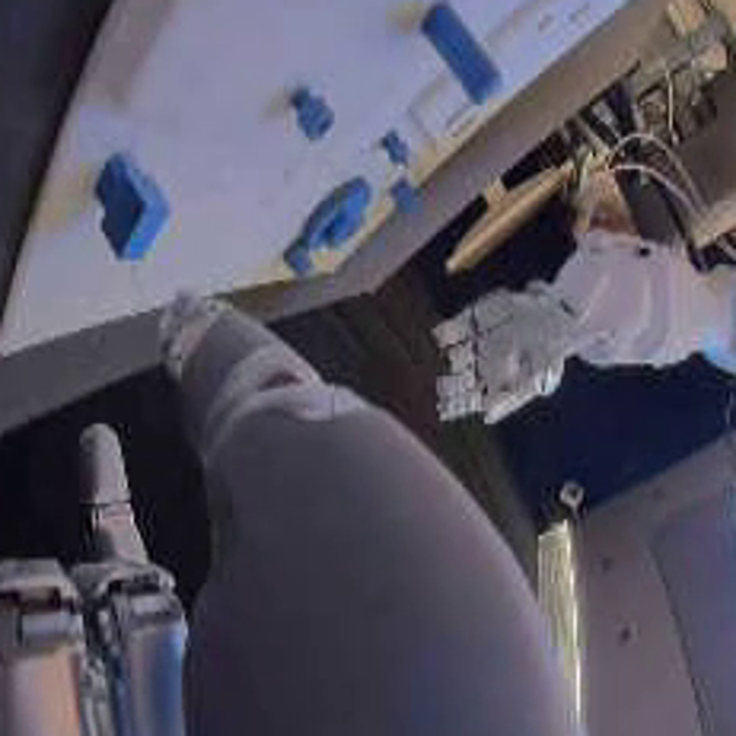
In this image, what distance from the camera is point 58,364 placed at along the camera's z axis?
20.6cm

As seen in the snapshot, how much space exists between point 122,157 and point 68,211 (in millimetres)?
26

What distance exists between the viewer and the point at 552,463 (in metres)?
2.73

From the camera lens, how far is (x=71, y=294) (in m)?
0.17

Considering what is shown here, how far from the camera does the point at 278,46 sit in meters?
0.14

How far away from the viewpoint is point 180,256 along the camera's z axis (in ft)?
0.72

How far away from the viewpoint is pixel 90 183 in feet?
0.43

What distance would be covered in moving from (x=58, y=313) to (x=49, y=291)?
19 millimetres

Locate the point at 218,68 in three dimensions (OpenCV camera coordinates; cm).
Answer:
(-4.0, -7.7, 12.2)

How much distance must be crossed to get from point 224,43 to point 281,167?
0.11m

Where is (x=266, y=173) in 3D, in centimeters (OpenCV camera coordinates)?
(-4.8, -8.4, 22.2)

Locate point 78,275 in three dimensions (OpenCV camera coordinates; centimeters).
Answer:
(-12.1, -4.0, 16.0)

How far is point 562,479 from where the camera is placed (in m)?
2.73

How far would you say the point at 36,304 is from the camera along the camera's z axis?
149 mm

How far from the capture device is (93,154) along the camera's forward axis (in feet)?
0.41

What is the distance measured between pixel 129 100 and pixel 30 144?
0.04m
